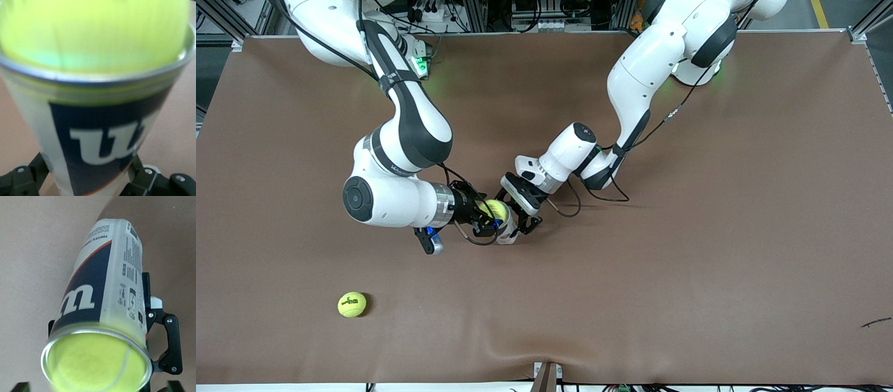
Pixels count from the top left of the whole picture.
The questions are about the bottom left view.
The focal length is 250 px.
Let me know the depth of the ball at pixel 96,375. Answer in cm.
Roughly 16.8 centimeters.

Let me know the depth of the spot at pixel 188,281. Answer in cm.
Roughly 36.2 centimeters.

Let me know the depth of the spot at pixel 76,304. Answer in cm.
Roughly 18.1 centimeters.

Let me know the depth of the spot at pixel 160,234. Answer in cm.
Roughly 32.6 centimeters.

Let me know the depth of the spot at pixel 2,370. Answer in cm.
Roughly 53.3 centimeters.

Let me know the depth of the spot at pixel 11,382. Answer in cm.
Roughly 55.4 centimeters.

